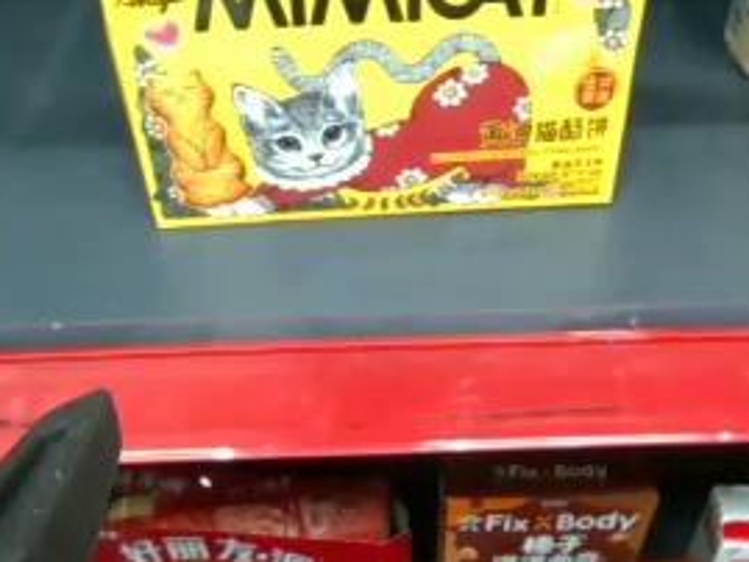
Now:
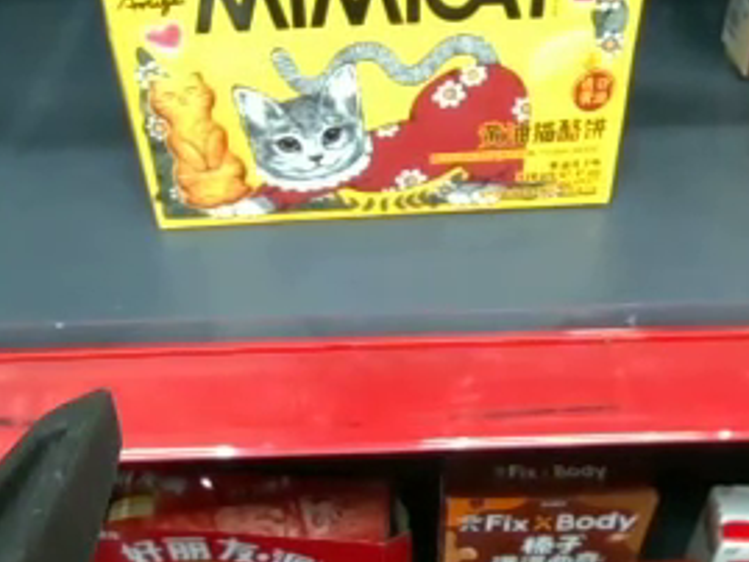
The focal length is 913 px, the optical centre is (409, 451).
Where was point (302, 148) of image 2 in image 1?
[301, 147]
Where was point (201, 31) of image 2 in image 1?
[200, 29]
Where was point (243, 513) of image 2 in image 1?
[242, 512]
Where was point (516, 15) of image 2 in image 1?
[518, 13]
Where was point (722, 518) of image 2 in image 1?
[723, 518]
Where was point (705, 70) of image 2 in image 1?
[708, 68]
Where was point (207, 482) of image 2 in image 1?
[206, 482]
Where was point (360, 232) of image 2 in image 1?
[360, 231]
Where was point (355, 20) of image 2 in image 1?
[355, 18]
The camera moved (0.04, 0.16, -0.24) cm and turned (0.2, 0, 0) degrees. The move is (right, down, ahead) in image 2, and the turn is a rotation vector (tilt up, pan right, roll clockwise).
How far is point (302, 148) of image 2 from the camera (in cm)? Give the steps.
Same point in image 1: (301, 147)
Lens distortion: small
With the camera's turn undone = (301, 147) rotated by (-0.2, 0, 0) degrees = (301, 151)
Parallax in y = 151 - 148 = 3 px, too small to triangulate
Estimated depth ≈ 33.8 cm
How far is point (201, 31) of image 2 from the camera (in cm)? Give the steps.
Same point in image 1: (200, 29)
Lens distortion: small
With the camera's turn undone = (200, 29) rotated by (-0.2, 0, 0) degrees = (200, 33)
Parallax in y = 33 - 31 = 2 px, too small to triangulate
Estimated depth ≈ 30.2 cm
